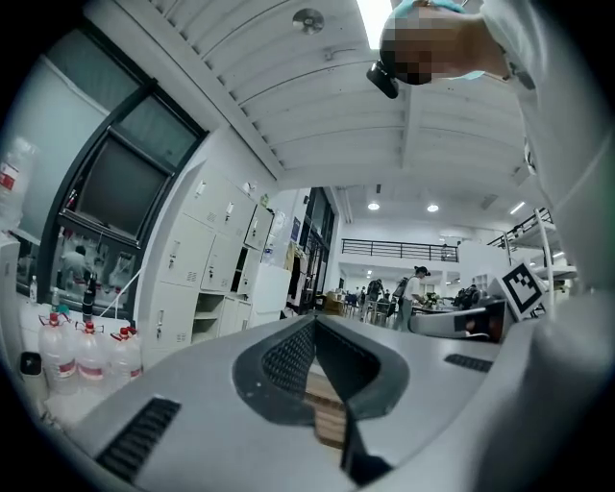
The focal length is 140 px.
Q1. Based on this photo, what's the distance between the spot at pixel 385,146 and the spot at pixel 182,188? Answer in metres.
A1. Best guess: 2.223m.

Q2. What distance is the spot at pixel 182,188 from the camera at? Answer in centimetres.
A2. Its depth is about 87.4cm.

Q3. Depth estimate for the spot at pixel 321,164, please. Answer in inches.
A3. That's 81.6in.

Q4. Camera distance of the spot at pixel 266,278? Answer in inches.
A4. 56.6in, roughly.

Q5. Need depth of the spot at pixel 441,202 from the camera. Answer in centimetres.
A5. Approximately 433.4cm.

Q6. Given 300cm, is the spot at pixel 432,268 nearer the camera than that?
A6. no

